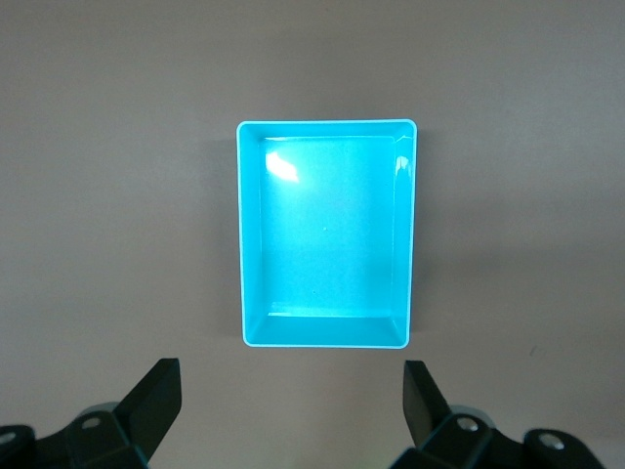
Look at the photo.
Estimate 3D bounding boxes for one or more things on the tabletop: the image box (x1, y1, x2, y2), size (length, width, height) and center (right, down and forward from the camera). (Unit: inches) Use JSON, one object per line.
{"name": "blue plastic tray", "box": [237, 120, 417, 348], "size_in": [12.8, 9.7, 3.4], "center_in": [0.8, 0.0, 23.0]}

